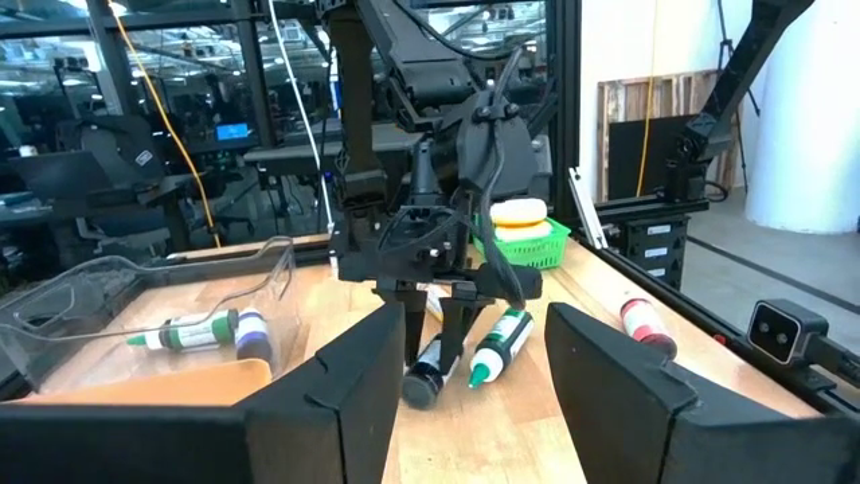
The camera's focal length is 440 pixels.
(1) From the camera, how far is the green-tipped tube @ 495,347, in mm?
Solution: 407
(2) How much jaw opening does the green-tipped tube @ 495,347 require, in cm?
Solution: 3.4
